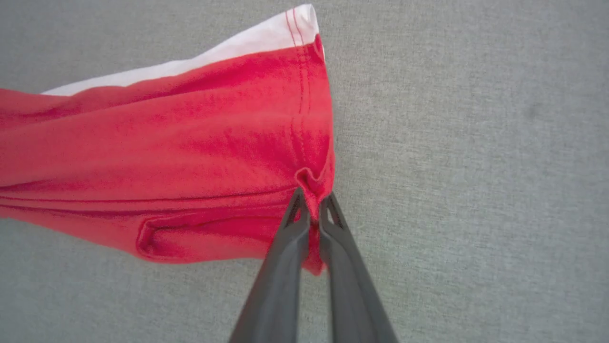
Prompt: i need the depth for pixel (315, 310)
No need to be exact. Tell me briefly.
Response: Its depth is about 14 centimeters.

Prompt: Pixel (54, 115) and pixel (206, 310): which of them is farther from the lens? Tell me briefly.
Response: Pixel (54, 115) is further.

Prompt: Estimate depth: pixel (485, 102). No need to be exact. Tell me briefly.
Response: 15 centimeters from the camera.

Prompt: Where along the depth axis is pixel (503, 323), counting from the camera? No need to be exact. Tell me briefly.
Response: It's 13 centimeters away.

